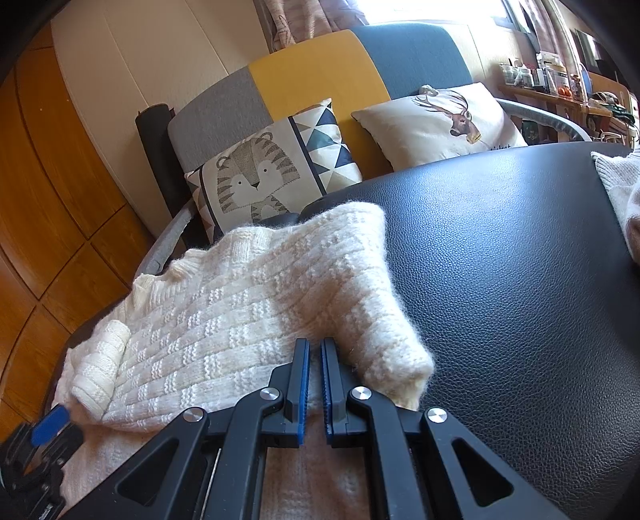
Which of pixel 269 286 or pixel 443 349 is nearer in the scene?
pixel 443 349

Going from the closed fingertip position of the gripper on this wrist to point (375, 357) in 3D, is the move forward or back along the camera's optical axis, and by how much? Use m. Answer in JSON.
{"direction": "back", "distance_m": 0.038}

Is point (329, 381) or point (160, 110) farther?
point (160, 110)

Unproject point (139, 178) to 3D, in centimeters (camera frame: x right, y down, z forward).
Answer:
(-85.9, -49.6, 90.3)

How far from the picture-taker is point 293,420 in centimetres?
7.1

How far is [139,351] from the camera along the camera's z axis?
7.24 inches

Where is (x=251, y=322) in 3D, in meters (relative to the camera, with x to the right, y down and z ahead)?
(-0.039, 0.027, 0.149)

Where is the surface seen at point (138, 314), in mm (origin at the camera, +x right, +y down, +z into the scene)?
(-218, 43, 246)

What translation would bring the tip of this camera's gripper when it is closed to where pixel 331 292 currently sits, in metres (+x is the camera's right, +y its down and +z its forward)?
(0.007, -0.030, -0.005)

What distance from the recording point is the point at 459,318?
0.391 feet

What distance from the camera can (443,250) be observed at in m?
0.16

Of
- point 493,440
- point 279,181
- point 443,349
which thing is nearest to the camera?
point 493,440

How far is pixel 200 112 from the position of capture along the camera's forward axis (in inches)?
24.88

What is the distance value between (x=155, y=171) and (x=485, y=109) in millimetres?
1189

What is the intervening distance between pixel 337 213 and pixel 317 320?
72 millimetres

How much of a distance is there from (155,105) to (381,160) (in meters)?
0.94

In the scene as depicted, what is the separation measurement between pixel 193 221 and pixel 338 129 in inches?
21.53

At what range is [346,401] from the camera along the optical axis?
7.8 centimetres

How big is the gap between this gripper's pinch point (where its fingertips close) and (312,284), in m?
0.04

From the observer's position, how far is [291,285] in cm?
15.0

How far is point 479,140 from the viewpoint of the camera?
0.48 meters

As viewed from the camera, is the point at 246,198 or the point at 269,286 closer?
the point at 269,286

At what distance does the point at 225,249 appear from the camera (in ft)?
0.74

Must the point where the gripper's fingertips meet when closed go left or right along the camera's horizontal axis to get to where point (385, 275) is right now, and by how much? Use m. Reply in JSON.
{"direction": "right", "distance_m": 0.033}

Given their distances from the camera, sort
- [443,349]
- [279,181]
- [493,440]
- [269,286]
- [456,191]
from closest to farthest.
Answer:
[493,440], [443,349], [269,286], [456,191], [279,181]

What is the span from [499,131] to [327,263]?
2.487ft

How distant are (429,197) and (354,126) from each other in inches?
21.73
